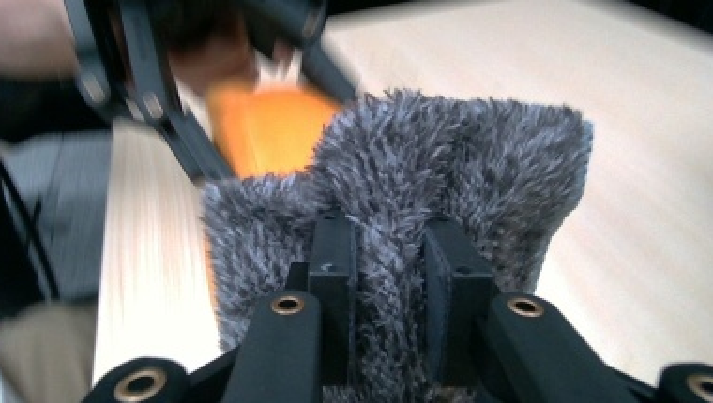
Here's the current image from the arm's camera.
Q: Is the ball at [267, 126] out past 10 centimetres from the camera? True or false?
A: true
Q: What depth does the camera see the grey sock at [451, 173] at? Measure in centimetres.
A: 9.3 centimetres
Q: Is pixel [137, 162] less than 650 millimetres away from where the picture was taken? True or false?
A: true
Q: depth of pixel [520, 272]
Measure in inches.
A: 4.0 inches
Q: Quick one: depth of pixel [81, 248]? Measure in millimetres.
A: 1160 millimetres
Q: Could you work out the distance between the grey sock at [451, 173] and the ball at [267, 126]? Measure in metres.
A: 0.072 metres
